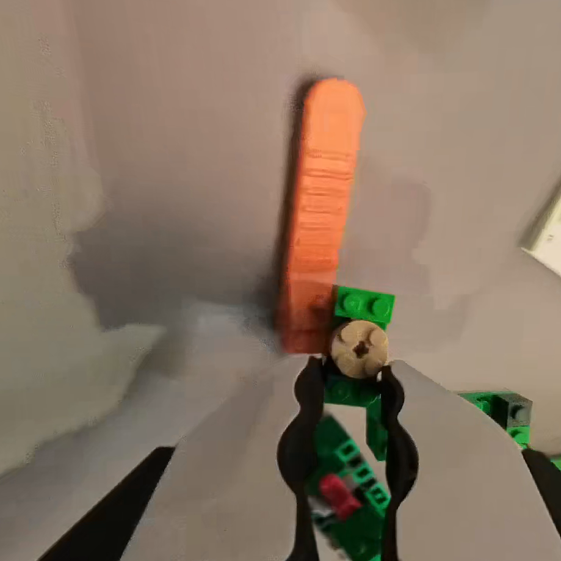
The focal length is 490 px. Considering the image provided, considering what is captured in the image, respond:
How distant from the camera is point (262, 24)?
0.416 ft

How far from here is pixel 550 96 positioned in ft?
0.542

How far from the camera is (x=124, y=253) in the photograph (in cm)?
13.3

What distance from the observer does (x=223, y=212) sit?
13.8 centimetres

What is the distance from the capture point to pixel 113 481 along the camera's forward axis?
15.4 cm

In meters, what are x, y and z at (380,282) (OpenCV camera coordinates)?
(0.035, 0.003, 0.166)

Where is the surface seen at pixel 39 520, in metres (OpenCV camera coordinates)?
(-0.073, 0.076, 0.149)

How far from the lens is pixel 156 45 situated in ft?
0.396

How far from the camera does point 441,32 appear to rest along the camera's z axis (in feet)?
0.471

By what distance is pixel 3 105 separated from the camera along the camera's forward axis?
115 mm

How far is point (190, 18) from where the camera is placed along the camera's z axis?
0.398 feet
